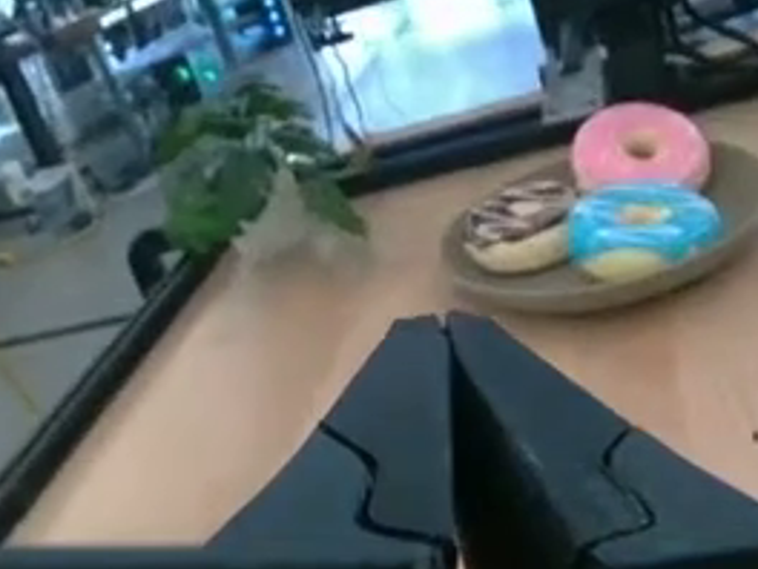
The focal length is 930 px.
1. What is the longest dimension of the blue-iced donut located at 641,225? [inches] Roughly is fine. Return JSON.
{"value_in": 3}
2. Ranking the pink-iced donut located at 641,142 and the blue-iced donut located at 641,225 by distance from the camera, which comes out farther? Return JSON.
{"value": "pink-iced donut"}
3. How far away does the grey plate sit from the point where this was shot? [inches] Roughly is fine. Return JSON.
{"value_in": 19}
